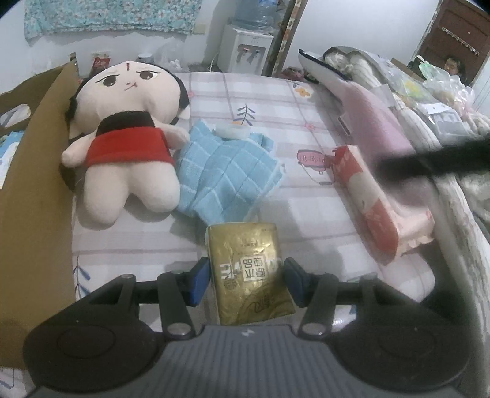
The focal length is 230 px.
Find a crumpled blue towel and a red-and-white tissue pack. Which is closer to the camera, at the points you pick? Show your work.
Crumpled blue towel: pixel (226, 171), depth: about 25.1 cm
Red-and-white tissue pack: pixel (367, 196), depth: about 28.9 cm
Compare the depths: 25.1 < 28.9
Answer: crumpled blue towel
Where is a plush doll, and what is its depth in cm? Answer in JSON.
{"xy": [128, 131], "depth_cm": 19.9}
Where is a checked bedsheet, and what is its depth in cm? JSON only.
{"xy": [275, 101], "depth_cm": 43.3}
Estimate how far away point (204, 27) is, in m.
1.199
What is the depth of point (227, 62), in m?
1.324
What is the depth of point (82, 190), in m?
0.230
